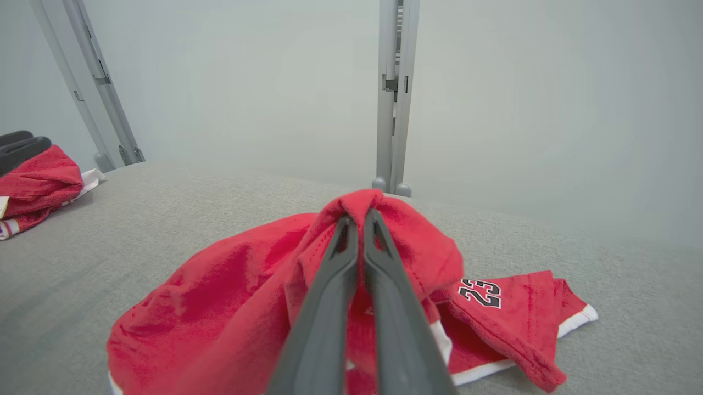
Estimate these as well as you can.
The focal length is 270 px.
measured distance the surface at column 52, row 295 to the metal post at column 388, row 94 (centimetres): 63.7
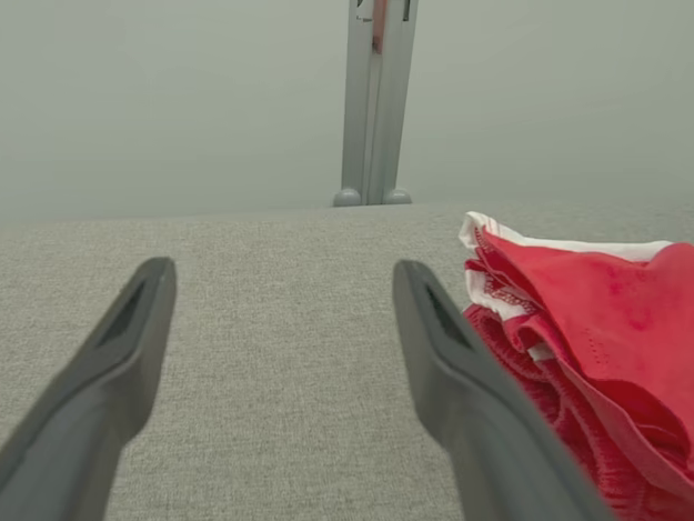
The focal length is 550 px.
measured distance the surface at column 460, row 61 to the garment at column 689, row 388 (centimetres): 57.8
